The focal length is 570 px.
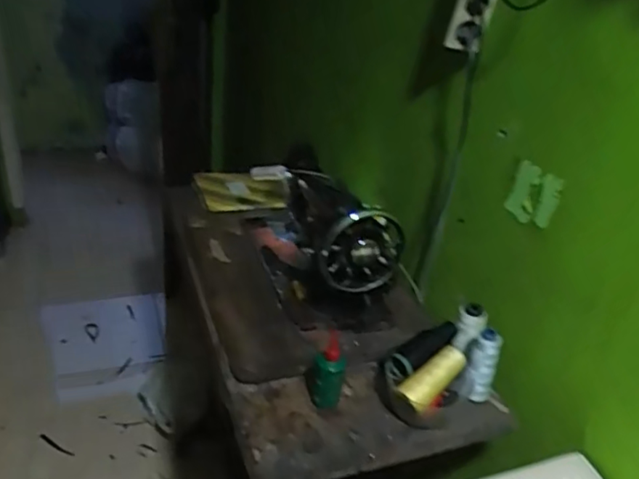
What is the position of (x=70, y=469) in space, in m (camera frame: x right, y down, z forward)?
(-0.658, 0.609, 1.516)

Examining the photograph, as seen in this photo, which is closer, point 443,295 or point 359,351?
point 359,351

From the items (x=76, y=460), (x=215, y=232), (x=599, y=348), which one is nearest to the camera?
(x=599, y=348)

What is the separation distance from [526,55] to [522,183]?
0.589 feet

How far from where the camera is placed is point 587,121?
0.712m

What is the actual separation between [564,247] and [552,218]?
4.2cm

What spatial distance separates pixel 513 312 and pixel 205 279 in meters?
0.513

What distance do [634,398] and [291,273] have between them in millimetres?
617

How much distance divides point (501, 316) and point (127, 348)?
147.6 cm

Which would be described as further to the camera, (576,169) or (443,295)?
(443,295)

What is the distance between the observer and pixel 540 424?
84.6cm

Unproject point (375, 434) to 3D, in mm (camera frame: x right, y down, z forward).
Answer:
(75, 260, 761)

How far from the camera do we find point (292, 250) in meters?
1.143

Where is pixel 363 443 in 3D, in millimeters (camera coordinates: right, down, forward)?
(58, 268, 751)

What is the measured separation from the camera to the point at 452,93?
920 mm

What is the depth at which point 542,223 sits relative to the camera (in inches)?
31.27

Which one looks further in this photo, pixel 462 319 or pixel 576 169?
pixel 462 319

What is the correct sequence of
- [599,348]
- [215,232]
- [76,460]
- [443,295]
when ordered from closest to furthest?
[599,348] → [443,295] → [215,232] → [76,460]

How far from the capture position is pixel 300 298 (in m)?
0.978

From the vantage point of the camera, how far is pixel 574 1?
27.86 inches

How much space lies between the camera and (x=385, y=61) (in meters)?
1.339

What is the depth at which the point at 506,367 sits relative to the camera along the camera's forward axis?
2.948 feet

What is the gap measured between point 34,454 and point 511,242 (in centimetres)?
137.6
